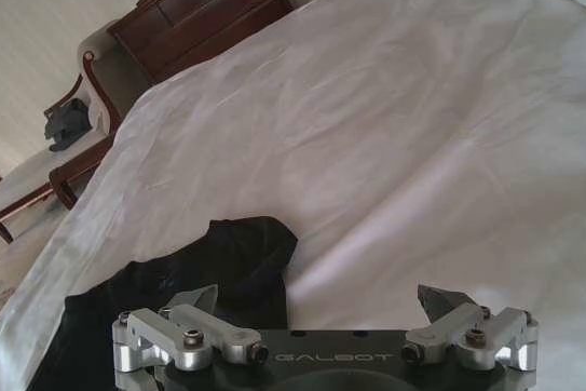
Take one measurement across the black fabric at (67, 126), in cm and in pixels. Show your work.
Physical size ≈ 28.5 cm
Edge pixels: (57, 108), (75, 140)
Size in pixels = sqrt((75 - 57)^2 + (140 - 108)^2) = 37 px
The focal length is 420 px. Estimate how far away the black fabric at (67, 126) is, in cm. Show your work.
Distance from the camera = focal length * physical size / size in pixels = 420 * 28.5 / 37 = 323.5 cm
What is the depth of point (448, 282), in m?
0.347
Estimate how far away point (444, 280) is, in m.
0.350
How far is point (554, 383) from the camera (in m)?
0.259
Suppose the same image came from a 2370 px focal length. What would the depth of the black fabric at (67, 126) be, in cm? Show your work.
Distance from the camera = focal length * physical size / size in pixels = 2370 * 28.5 / 37 = 1825.5 cm
